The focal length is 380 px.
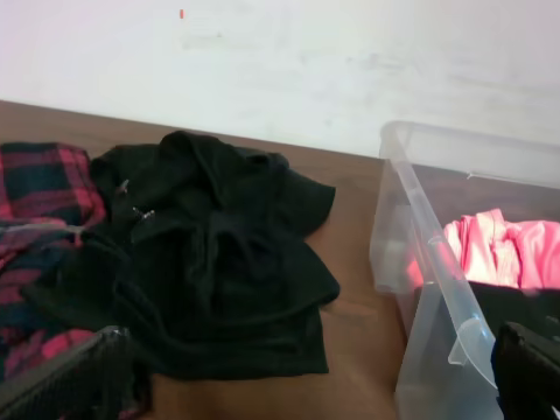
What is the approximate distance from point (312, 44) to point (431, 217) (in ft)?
1.303

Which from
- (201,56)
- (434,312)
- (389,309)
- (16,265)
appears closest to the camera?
(434,312)

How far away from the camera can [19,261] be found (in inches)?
10.14

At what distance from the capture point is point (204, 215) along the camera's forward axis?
11.96 inches

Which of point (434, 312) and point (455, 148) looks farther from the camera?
point (455, 148)

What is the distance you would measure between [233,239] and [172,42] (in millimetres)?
380

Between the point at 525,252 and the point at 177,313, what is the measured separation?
0.296 metres

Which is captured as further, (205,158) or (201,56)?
(201,56)

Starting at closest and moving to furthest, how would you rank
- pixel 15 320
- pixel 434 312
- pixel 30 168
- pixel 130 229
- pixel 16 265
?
pixel 434 312, pixel 15 320, pixel 16 265, pixel 130 229, pixel 30 168

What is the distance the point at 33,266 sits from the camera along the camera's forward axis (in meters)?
0.257

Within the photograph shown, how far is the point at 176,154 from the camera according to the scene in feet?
1.185

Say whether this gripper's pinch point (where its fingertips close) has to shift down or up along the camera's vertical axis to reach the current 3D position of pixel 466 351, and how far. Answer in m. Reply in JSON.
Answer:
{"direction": "down", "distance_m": 0.022}

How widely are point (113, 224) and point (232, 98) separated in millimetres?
338

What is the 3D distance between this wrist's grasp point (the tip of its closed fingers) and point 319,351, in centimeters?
19.9

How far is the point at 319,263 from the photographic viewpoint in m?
0.314

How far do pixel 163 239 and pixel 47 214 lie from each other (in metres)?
0.120

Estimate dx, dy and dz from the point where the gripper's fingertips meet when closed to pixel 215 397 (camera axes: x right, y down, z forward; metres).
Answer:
(-0.047, 0.089, 0.154)

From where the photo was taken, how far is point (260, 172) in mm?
374

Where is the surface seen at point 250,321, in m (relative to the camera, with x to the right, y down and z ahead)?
(-0.021, 0.078, 0.267)

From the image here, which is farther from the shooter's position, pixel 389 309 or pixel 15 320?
pixel 389 309

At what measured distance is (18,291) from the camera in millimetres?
235

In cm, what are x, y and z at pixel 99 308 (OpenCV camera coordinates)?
(-11.2, 6.1, 24.1)

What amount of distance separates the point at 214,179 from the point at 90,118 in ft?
1.254

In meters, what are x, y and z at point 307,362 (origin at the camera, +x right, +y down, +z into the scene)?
(0.020, 0.110, 0.272)

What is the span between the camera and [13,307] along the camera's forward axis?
0.227 metres

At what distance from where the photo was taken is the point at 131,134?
0.578 metres

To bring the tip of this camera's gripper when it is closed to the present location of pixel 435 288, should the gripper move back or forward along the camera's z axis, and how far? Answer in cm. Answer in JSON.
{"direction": "forward", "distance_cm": 8.5}
